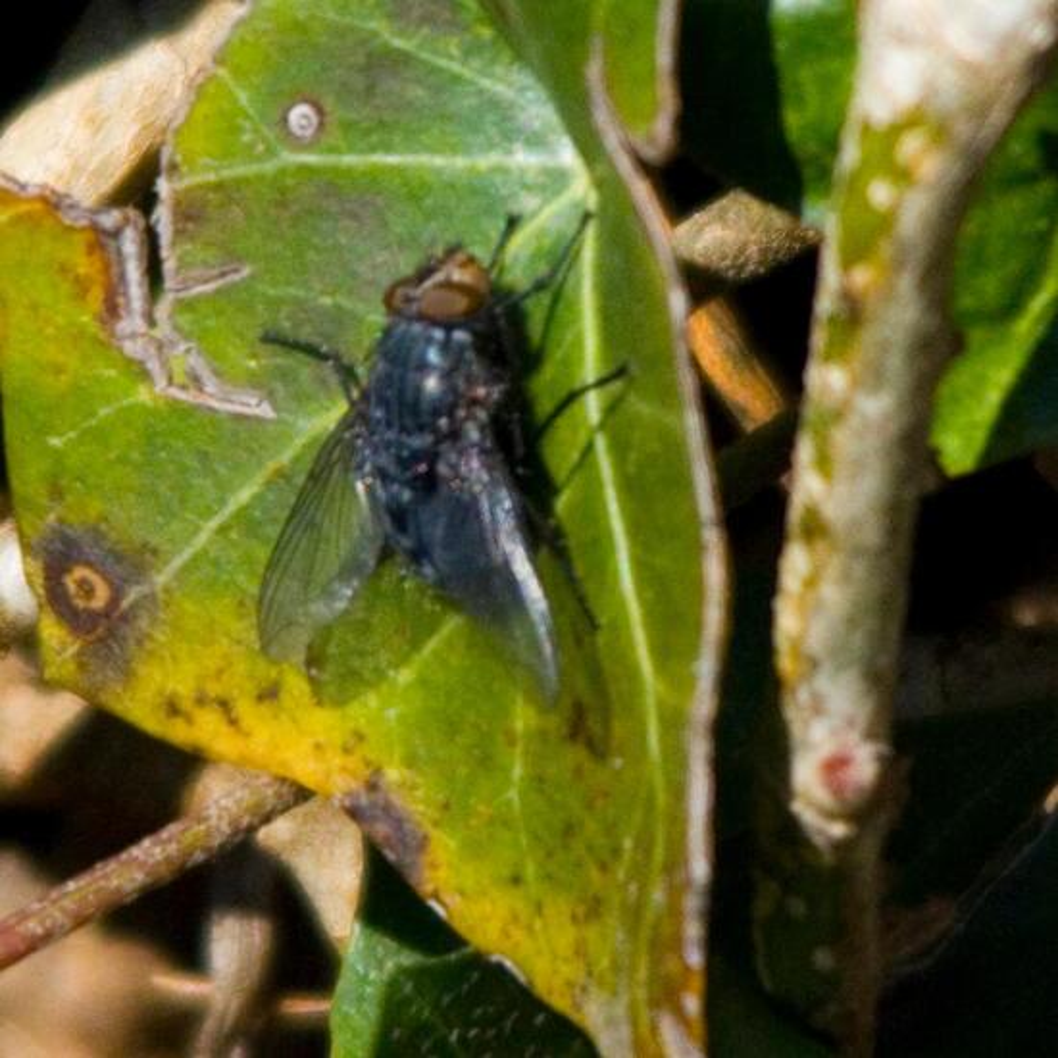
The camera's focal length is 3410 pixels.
approx. length of the fly:
1.5 centimetres
